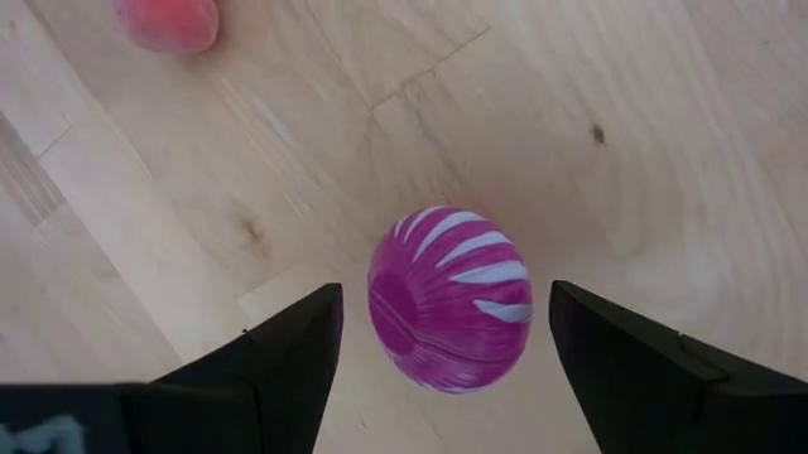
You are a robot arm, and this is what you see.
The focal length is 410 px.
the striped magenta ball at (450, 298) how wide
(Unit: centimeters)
Approximately 4.5 centimeters.
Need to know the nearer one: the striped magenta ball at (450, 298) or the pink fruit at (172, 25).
That would be the striped magenta ball.
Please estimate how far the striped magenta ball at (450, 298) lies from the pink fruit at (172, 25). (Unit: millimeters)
That's roughly 119 millimeters.
